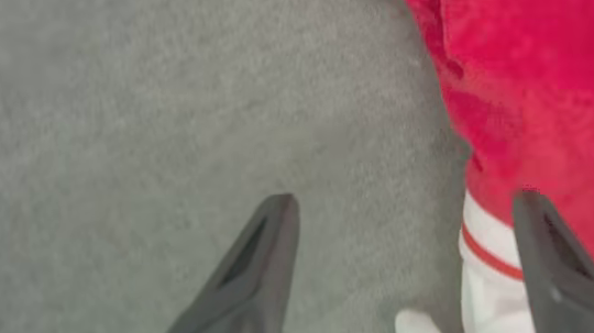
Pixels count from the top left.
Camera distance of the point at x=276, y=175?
203 millimeters
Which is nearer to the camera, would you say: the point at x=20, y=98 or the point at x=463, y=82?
the point at x=463, y=82
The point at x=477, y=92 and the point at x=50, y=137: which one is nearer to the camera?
the point at x=477, y=92
